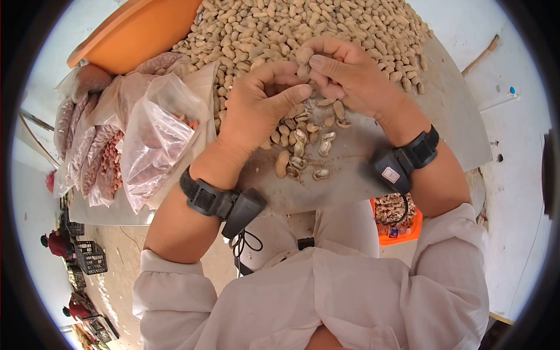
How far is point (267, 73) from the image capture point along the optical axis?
17.2 cm

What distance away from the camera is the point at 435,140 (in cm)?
15.6

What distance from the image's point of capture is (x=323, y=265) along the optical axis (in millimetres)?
238

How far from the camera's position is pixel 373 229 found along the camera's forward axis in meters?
0.484

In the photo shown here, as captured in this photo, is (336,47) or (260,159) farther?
(260,159)

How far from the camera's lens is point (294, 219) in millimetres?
1002

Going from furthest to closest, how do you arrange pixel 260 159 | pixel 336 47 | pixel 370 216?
pixel 370 216 → pixel 260 159 → pixel 336 47

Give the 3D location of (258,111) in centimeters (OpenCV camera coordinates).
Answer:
(-2.5, -6.3, 17.1)

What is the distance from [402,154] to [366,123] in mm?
83

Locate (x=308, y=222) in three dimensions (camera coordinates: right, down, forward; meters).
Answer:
(0.145, 0.281, 1.023)

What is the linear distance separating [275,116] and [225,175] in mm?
84

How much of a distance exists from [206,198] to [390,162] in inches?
8.72

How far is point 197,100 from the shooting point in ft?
0.811

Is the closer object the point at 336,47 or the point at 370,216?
the point at 336,47

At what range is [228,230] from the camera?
0.211m

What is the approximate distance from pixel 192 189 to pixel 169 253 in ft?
0.334

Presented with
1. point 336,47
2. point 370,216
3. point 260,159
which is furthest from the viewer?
point 370,216

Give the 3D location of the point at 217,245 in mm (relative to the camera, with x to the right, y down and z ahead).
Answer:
(-393, 425, 953)

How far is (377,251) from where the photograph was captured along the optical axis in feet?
1.529

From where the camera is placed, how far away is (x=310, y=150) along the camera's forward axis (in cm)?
25.5

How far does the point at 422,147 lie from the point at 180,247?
323 millimetres

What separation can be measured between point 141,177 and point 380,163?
360 mm
